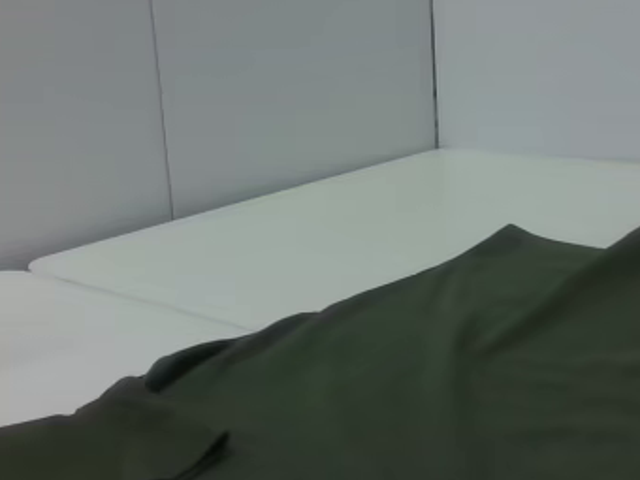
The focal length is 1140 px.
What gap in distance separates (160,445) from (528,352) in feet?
0.745

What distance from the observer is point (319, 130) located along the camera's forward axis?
4.171 feet

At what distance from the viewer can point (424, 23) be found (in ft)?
4.460

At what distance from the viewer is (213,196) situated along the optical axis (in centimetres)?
118.4

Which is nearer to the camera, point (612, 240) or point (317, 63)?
point (612, 240)

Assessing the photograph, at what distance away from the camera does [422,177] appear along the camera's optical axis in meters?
1.239

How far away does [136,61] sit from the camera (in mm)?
1092

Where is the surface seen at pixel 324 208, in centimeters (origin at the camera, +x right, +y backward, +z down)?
(0.5, -113.3, -3.2)

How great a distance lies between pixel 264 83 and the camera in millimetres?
1207

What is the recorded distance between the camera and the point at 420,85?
1.372 m

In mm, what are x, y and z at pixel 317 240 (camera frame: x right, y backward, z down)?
(-2, -1006, 0)

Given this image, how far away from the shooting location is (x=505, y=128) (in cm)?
132.6

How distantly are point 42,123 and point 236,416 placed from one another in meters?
0.510

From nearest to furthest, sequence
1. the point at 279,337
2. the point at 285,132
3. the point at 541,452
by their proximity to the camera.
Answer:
the point at 541,452, the point at 279,337, the point at 285,132

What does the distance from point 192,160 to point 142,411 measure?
22.24 inches

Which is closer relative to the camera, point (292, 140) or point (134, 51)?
point (134, 51)

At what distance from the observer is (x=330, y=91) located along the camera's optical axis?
1.275 meters

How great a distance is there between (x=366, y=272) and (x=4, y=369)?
292 millimetres

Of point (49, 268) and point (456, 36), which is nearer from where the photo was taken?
point (49, 268)

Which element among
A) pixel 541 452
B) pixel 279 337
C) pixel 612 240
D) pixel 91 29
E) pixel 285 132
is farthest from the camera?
pixel 285 132

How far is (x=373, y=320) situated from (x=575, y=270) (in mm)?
159

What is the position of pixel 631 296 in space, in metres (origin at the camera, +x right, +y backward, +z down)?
(0.208, -0.768, 0.037)

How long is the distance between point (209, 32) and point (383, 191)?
0.242m
